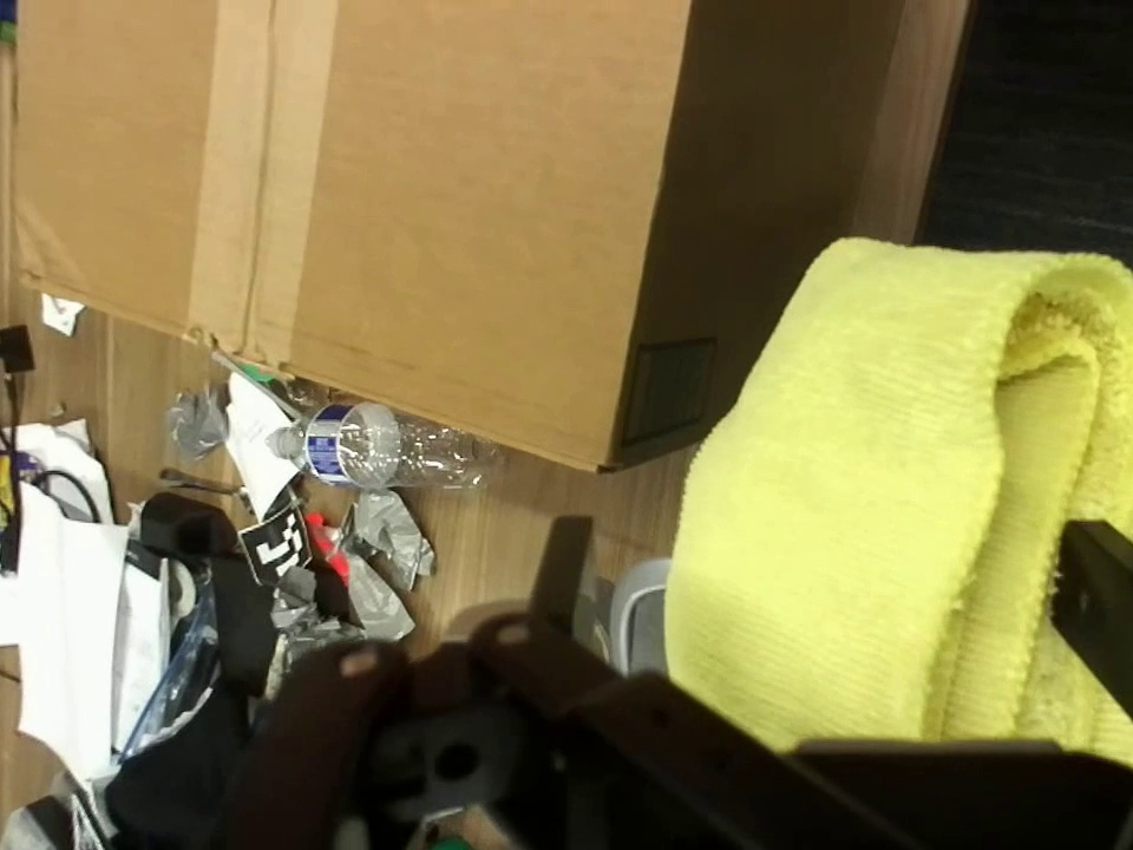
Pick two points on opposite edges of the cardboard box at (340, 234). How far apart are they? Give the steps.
True span ~ 47.7 cm
Edges: (18, 234), (910, 234)
Span in the image = 910 - 18 = 892 px
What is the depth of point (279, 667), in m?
0.75
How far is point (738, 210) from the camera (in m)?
0.35
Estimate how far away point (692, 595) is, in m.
0.19
